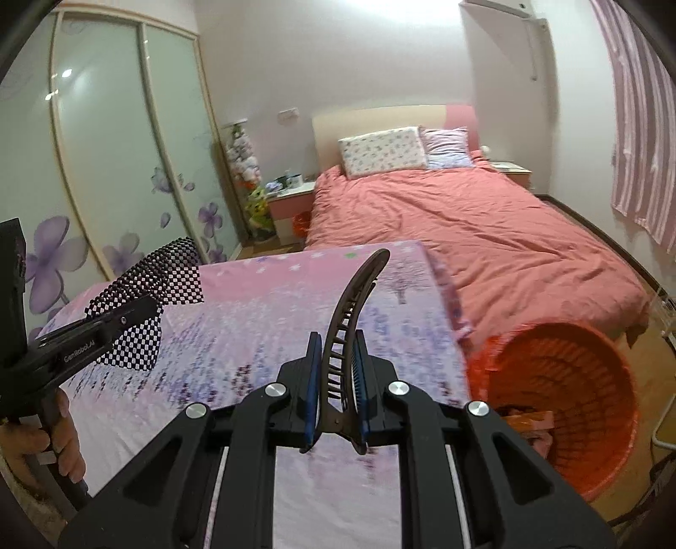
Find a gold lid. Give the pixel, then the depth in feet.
I don't see a gold lid.
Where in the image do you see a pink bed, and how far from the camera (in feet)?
(486,228), 3.4 feet
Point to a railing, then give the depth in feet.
This photo doesn't show any railing.
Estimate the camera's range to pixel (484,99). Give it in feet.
5.8 feet.
